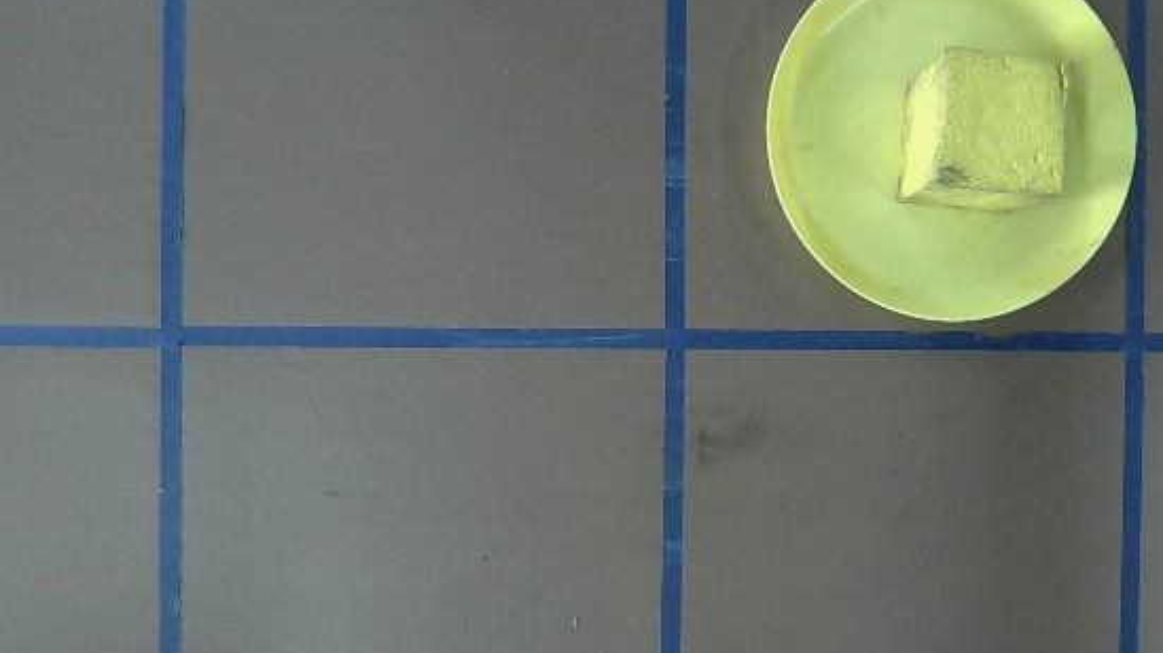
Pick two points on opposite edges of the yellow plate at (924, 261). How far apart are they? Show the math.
True size ~ 18.3 cm
Edges: (767, 132), (1134, 132)
Size in pixels = 1134 - 767 = 367 px
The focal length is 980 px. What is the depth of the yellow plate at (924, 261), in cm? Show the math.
Distance from the camera = focal length * true size / size in pixels = 980 * 18.3 / 367 = 48.9 cm
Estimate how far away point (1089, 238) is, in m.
0.485
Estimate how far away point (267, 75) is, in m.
0.472
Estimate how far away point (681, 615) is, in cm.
49.2
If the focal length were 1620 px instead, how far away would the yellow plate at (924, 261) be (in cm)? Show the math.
Distance from the camera = focal length * true size / size in pixels = 1620 * 18.3 / 367 = 80.8 cm
